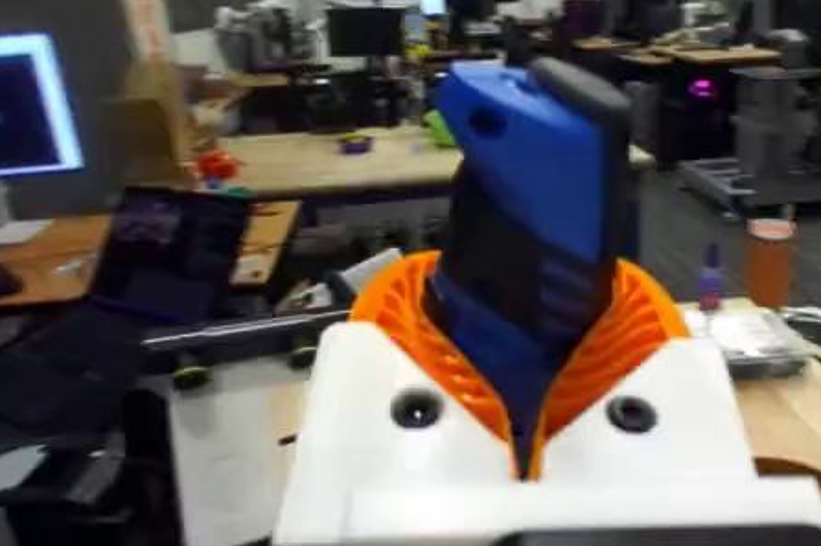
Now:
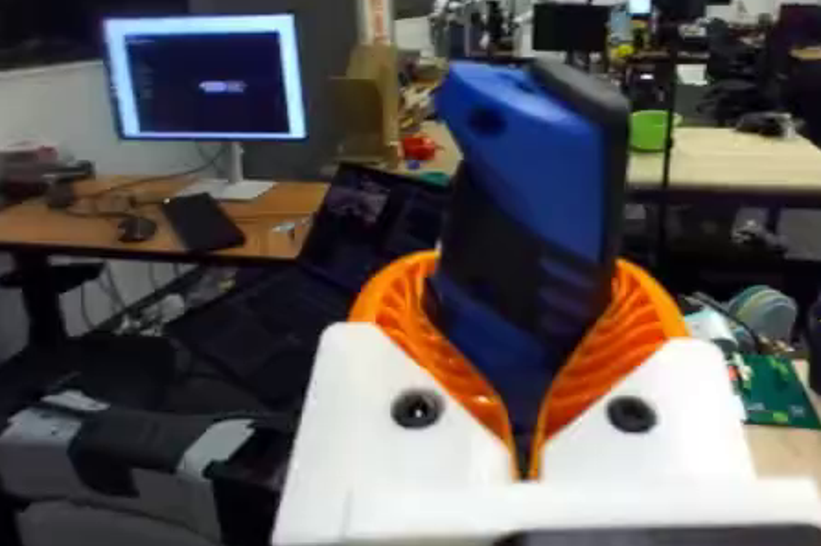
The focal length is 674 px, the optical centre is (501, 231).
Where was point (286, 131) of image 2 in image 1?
[56, 162]
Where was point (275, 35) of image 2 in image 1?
[28, 59]
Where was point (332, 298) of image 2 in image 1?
[134, 329]
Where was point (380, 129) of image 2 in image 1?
[169, 150]
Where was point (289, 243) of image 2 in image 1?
[77, 281]
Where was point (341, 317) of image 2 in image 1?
[145, 345]
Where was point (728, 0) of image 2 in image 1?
out of view
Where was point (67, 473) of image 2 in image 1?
out of view
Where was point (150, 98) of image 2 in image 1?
out of view
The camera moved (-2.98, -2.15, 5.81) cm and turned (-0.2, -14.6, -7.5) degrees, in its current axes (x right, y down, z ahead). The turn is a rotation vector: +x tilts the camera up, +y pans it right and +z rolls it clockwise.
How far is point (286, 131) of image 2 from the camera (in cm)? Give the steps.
In image 1: (56, 162)
Lens distortion: small
With the camera's turn undone = (56, 162) rotated by (0.2, 14.6, 7.5) degrees = (281, 127)
Disparity in x = 281 − 286 = -5 px, too small to triangulate
Depth by eye ≈ 194.6 cm
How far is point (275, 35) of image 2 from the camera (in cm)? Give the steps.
In image 1: (28, 59)
Lens distortion: small
With the camera's turn undone = (28, 59) rotated by (0.2, 14.6, 7.5) degrees = (271, 35)
Disparity in x = 271 − 275 = -4 px, too small to triangulate
Depth by eye ≈ 185.8 cm
